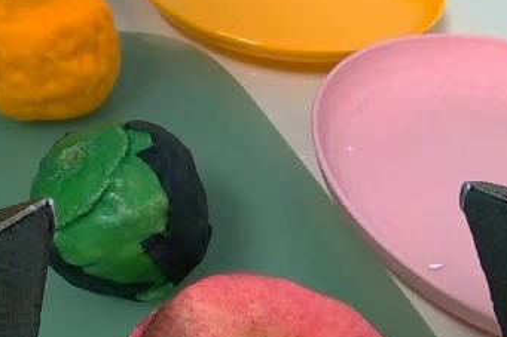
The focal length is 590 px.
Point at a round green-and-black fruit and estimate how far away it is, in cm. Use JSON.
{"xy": [124, 187], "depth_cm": 17.9}
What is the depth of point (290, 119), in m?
0.298
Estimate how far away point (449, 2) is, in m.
0.416
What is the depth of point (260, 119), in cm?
29.5
